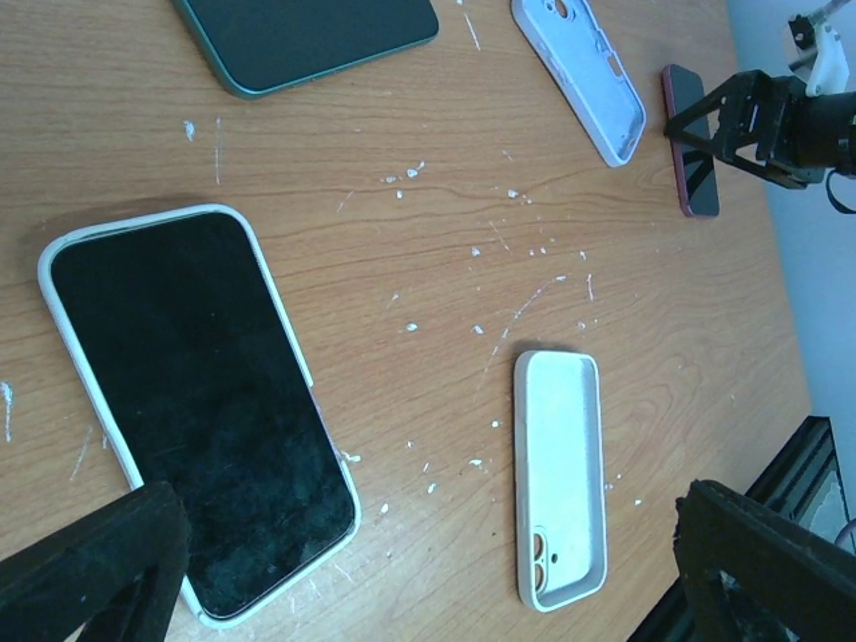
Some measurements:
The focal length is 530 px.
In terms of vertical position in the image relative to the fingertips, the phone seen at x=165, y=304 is further up.
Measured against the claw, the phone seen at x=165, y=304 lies left.
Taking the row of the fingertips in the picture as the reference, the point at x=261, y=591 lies below it.
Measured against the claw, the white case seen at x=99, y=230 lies left.
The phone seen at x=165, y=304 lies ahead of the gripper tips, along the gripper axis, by 4.0 inches.
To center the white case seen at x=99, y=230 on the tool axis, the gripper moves 4.5 inches to the left and 1.0 inches up.
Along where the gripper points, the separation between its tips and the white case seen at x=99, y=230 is 4.1 inches.
